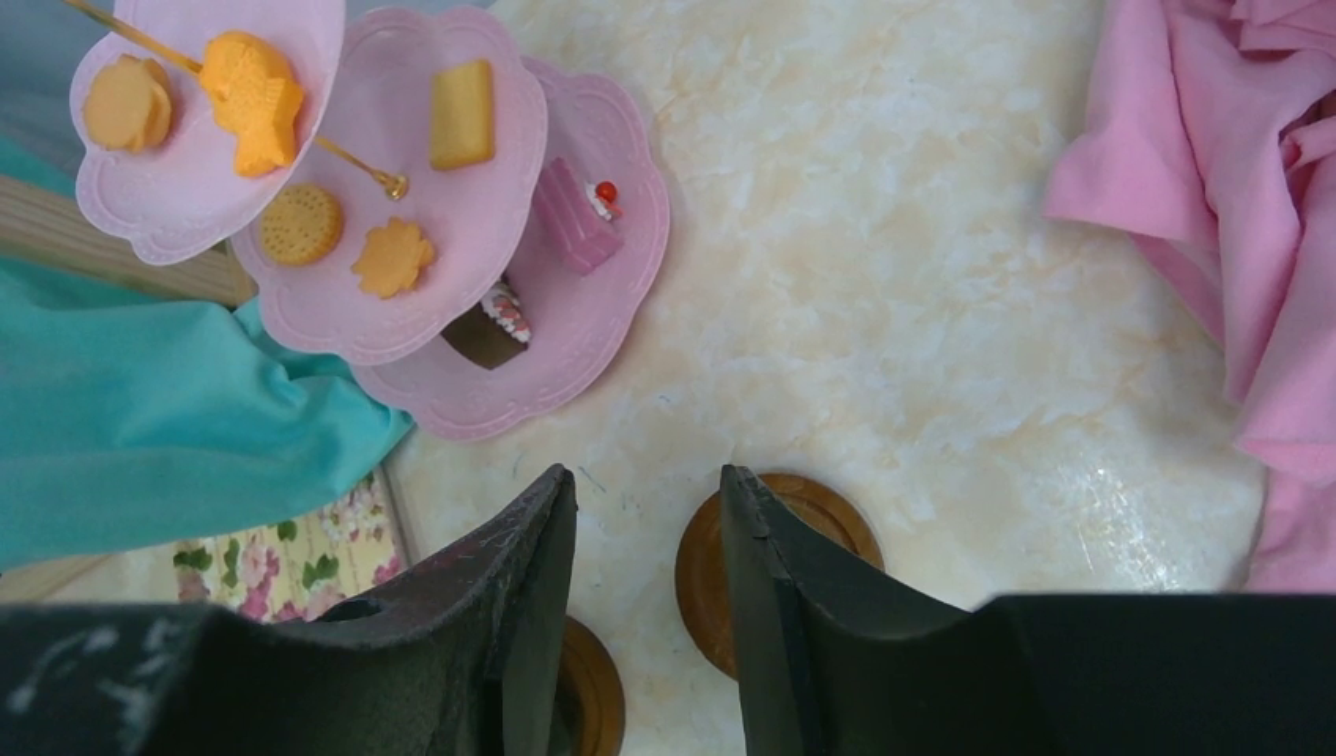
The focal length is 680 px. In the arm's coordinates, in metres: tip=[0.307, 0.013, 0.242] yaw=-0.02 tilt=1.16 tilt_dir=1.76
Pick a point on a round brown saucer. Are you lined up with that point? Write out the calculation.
Round brown saucer: at (818, 504)
Where the gripper would land, going straight down: (840, 522)
Offset right in the image ≈ -0.008 m
Offset up in the image ≈ 0.008 m
Image right, in the arm's axes = (cos(yaw), sin(yaw)) = (cos(-0.02), sin(-0.02)) = (1.000, -0.020)
Image up, in the arm's axes = (-sin(yaw), cos(yaw)) = (0.020, 1.000)
Move = offset right × image right + offset up × image up = -0.008 × (1.000, -0.020) + 0.008 × (0.020, 1.000) = (-0.008, 0.008) m
New position = tip + move = (0.307, 0.013) + (-0.008, 0.008) = (0.299, 0.021) m
Distance to move = √((-0.008)² + 0.008²) = 0.011 m
Lined up (within 0.02 m)? 0.011 < 0.02, so yes
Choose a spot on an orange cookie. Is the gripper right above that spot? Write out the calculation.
Orange cookie: at (396, 252)
Where the gripper would land, going straight down: (840, 522)
Offset right in the image ≈ -0.193 m
Offset up in the image ≈ 0.131 m
Image right, in the arm's axes = (cos(yaw), sin(yaw)) = (cos(-0.02), sin(-0.02)) = (1.000, -0.020)
Image up, in the arm's axes = (-sin(yaw), cos(yaw)) = (0.020, 1.000)
Move = offset right × image right + offset up × image up = -0.193 × (1.000, -0.020) + 0.131 × (0.020, 1.000) = (-0.190, 0.135) m
New position = tip + move = (0.307, 0.013) + (-0.190, 0.135) = (0.117, 0.148) m
Distance to move = √((-0.190)² + 0.135²) = 0.233 m
Lined up (within 0.02 m)? 0.233 ≥ 0.02, so no
